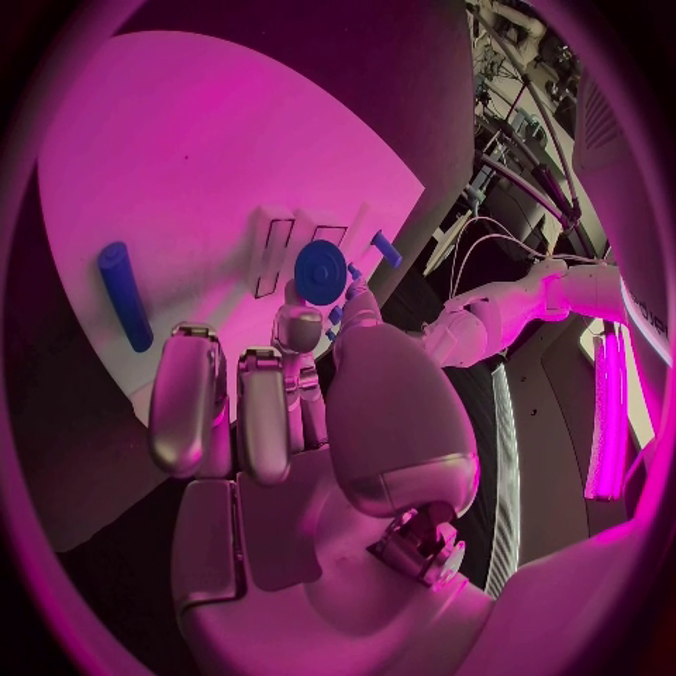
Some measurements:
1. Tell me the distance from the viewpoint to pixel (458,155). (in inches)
10.2
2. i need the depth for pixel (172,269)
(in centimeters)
7.8
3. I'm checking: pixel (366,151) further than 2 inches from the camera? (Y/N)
Y
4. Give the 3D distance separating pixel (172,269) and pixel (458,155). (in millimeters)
459
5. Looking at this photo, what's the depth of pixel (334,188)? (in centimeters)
13.0
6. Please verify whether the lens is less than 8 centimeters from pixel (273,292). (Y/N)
N
